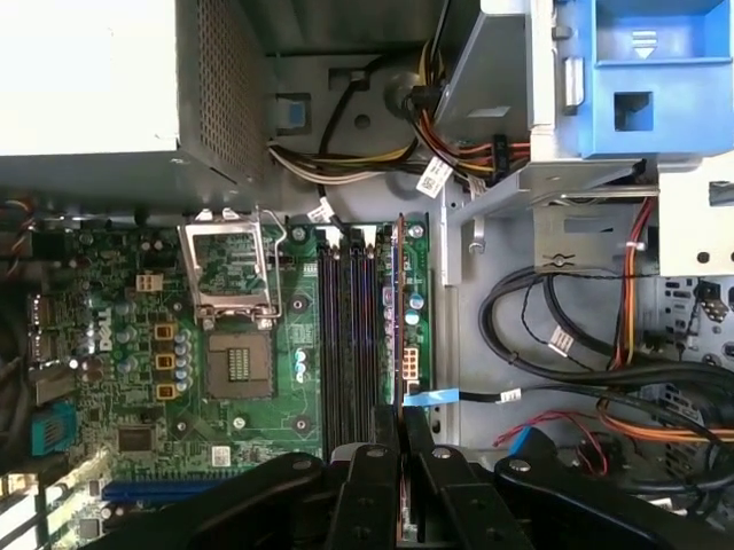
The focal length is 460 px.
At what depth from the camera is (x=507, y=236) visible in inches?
11.52

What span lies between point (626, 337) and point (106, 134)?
9.73 inches

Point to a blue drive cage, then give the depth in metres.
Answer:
(642, 70), 0.122 metres

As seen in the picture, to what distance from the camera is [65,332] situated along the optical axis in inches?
11.11

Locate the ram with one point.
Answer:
(399, 311)

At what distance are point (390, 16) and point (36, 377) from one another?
28.2cm

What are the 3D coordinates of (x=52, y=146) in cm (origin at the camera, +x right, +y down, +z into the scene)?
(-9.6, -4.1, 13.6)

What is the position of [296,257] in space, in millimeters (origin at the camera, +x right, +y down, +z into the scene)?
(-44, -14, 280)

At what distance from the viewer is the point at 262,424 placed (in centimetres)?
28.3

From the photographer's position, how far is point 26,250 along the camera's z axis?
248 millimetres

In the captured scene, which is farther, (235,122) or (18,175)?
(235,122)

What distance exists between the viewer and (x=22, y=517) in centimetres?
27.0

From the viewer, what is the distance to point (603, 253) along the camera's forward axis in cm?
23.5

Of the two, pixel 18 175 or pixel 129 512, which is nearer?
pixel 18 175

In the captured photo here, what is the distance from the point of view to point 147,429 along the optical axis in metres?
0.28

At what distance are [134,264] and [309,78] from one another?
0.525 feet

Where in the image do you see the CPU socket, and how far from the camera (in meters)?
[234, 355], 0.281 meters

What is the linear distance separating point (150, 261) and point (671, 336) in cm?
32.7

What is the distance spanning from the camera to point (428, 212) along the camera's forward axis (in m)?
0.29

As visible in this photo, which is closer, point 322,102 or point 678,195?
point 678,195
